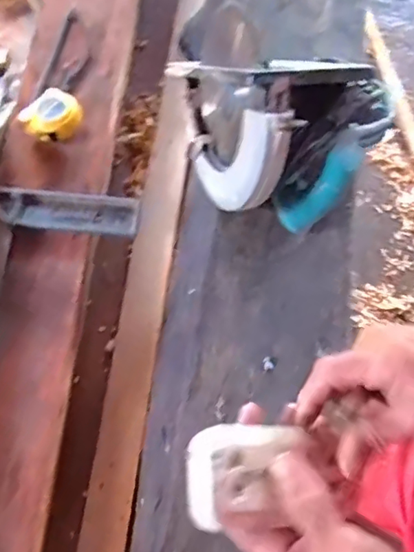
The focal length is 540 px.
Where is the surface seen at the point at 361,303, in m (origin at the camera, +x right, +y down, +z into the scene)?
(0.414, 0.075, 1.430)

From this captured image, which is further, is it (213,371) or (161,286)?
(161,286)

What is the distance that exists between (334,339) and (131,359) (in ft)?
0.776

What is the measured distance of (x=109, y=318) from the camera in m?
0.653

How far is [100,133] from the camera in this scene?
0.688 m

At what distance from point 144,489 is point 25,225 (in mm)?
328

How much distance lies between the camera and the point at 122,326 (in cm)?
64.5

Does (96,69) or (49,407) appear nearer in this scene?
(49,407)

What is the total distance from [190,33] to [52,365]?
51.0cm

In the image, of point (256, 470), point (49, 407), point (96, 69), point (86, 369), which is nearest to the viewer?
point (256, 470)

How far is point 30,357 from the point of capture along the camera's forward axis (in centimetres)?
55.5

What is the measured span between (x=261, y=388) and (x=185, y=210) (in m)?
0.239

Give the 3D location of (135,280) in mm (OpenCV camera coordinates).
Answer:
(-88, 7, 666)

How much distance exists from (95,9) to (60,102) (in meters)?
0.215

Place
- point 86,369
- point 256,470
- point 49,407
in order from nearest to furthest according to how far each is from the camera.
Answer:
1. point 256,470
2. point 49,407
3. point 86,369

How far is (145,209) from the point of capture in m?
0.703

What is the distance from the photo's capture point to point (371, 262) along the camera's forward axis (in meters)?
1.493

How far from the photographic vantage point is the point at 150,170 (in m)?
0.714

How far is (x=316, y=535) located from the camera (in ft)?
0.996

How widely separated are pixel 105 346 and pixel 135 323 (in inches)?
1.78

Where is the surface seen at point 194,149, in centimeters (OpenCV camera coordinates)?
(-1.4, -14.4, 62.1)

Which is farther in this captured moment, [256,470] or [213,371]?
[213,371]

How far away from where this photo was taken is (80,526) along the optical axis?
0.578m
